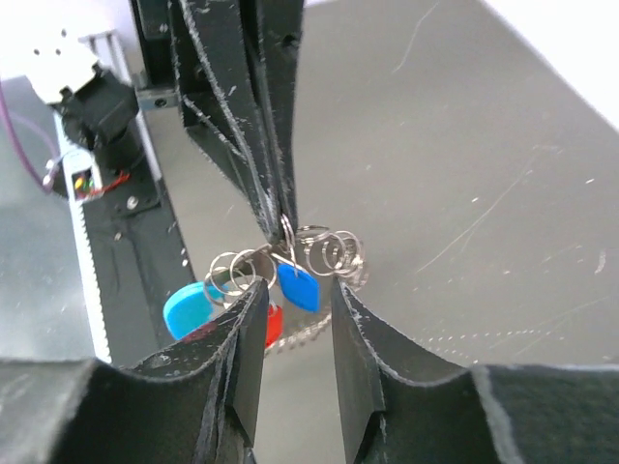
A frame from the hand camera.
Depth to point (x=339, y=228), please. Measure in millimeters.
Looks like 519 mm.

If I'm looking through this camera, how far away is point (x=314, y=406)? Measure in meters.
It's about 0.417 m away.

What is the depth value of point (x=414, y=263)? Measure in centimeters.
It's roughly 49.8 cm from the lens.

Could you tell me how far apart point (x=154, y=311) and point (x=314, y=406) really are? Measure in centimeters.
About 22.0 cm.

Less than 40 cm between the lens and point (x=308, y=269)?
yes

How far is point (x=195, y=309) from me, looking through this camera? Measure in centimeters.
Somewhere near 20.3 cm.

